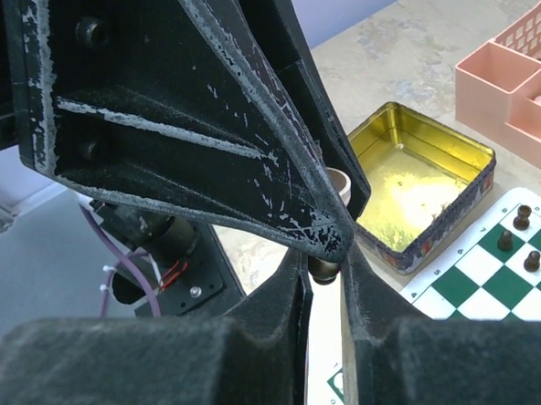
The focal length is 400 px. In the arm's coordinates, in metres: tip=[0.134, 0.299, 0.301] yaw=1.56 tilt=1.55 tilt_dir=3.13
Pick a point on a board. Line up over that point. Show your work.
Board: pixel (474, 285)
Spot straight below the gripper: (325, 247)
Offset right in the image ≈ 0.087 m
Offset up in the image ≈ 0.110 m, ignoring height (the point only appears below the landing spot because of the viewpoint)
Image right, in the arm's axes = (cos(yaw), sin(yaw)) = (cos(1.56), sin(1.56)) = (0.011, 1.000)
Image up, in the arm's axes = (-sin(yaw), cos(yaw)) = (-1.000, 0.011)
Move = offset right · image right + offset up · image up = 0.087 · (0.011, 1.000) + 0.110 · (-1.000, 0.011) = (-0.109, 0.088) m
Target = tip + move = (0.134, 0.299) + (-0.109, 0.088) = (0.025, 0.387) m
Length of the move = √((-0.109)² + 0.088²) = 0.140 m
Lined up before the move (within 0.02 m)? 0.140 ≥ 0.02, so no
